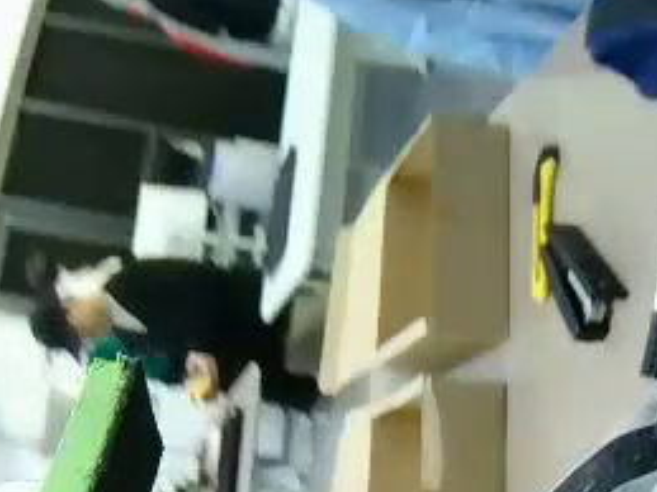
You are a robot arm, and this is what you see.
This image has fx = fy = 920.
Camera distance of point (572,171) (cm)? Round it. approximately 82 cm
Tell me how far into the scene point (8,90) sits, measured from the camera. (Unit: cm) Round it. approximately 472 cm
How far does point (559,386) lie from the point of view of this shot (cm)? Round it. approximately 78 cm
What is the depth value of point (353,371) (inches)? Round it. approximately 44 in
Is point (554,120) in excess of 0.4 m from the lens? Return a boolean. true
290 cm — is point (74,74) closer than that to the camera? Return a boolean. false
